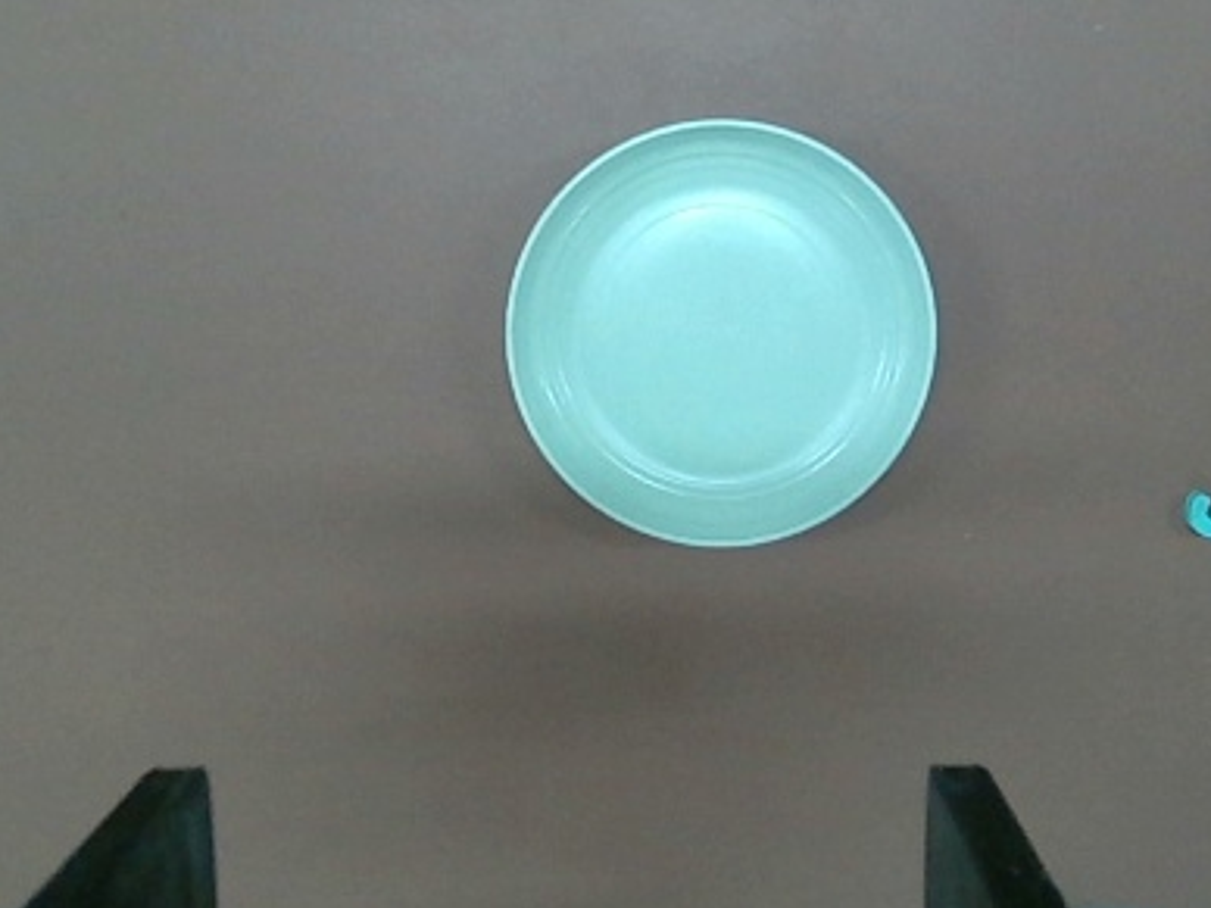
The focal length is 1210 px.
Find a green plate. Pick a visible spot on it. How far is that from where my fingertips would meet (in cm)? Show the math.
Where the fingertips would meet: at (573, 792), depth ≈ 16.4 cm
Green plate: at (719, 304), depth ≈ 57.1 cm
Ahead = object depth − fingertip depth = 57.1 − 16.4 = 40.7 cm
Right of the fingertips ≈ 4.3 cm
Down from the fingertips ≈ -7.7 cm
Straight-line distance = √(ahead² + right² + down²) = √(40.7² + 4.3² + (-7.7)²) = 41.6 cm
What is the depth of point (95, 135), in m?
0.578
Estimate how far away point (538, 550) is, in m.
0.593
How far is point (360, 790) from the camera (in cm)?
60.8
